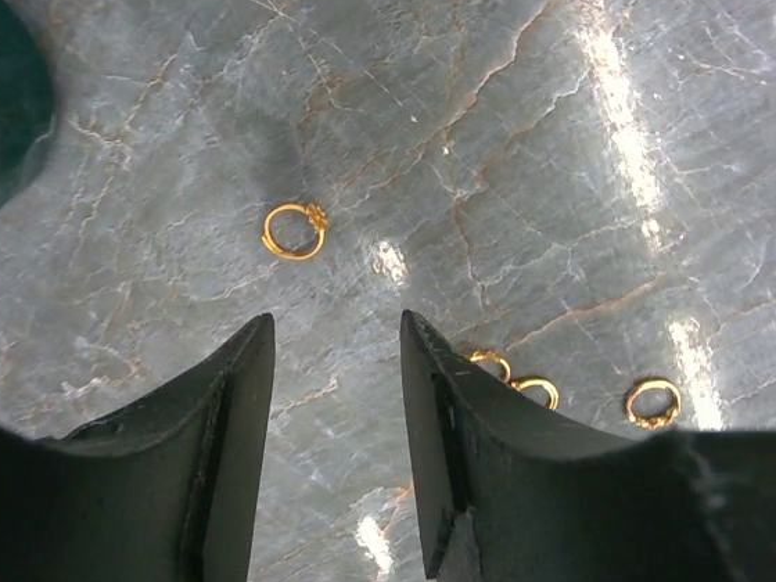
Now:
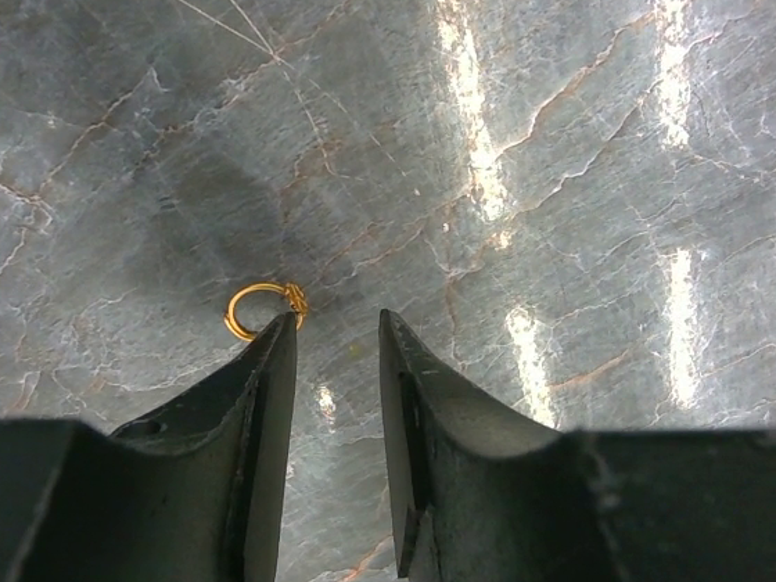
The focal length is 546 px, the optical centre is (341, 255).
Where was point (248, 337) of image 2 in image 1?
[285, 256]
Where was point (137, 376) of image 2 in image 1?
[201, 288]
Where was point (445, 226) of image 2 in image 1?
[444, 149]
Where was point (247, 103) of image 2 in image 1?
[262, 53]
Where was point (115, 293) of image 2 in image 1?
[179, 216]
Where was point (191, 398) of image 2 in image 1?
on the gripper
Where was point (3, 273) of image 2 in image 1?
[101, 201]
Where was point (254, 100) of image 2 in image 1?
[267, 50]
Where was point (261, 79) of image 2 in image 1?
[270, 32]
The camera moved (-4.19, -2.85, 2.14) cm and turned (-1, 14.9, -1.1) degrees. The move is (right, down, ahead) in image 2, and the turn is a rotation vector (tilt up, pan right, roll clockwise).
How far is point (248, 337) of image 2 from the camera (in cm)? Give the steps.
Same point in image 1: (285, 256)
Lens distortion: small
With the camera's turn undone = (285, 256) rotated by (1, -14.9, 1.1) degrees = (134, 244)
Disparity in x = 134 - 248 = -114 px
Pixels from centre = 134 - 341 = -207 px
Depth = (focal length × move right - pixels from centre × move ahead) / disparity = (546 × (-4.19) - (-207) × 2.14) / (-114) = (-2287.74 - (-442.98)) / (-114) = -1844.76 / (-114) = 16.2 cm
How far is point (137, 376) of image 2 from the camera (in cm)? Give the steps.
Same point in image 1: (201, 288)
Lens distortion: small
With the camera's turn undone = (201, 288) rotated by (1, -14.9, 1.1) degrees = (34, 277)
Disparity in x = 34 - 137 = -103 px
Pixels from centre = 34 - 341 = -307 px
Depth = (focal length × move right - pixels from centre × move ahead) / disparity = (546 × (-4.19) - (-307) × 2.14) / (-103) = (-2287.74 - (-656.98)) / (-103) = -1630.76 / (-103) = 15.8 cm
